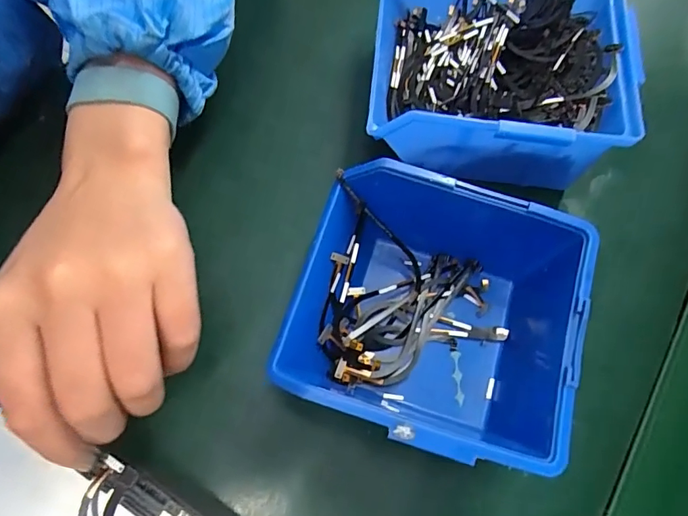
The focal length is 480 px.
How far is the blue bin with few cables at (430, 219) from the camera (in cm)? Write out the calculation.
Edges: (298, 279), (581, 373)
Real size ≈ 14.8 cm
Size in the image = √((581 − 298)² + (373 − 279)²) = 298 px
Depth = focal length × real size ÷ size in the image = 480 × 14.8 ÷ 298 = 23.8 cm
